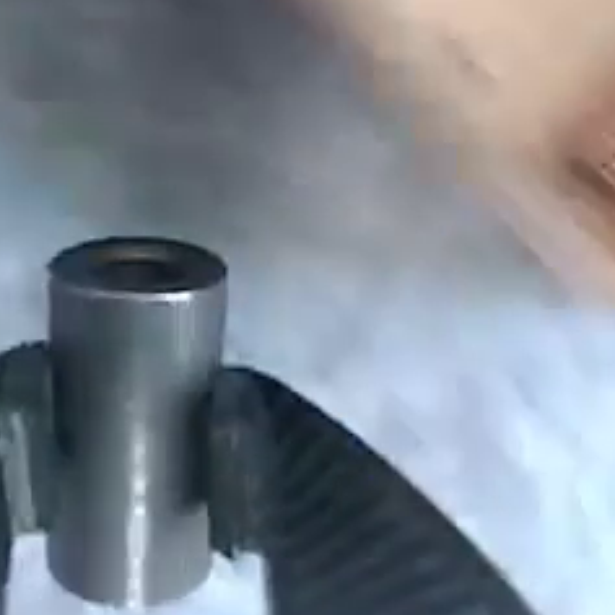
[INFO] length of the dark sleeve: 1.4 inches
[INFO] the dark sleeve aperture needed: 0.6 inches
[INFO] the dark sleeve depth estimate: 4.5 inches
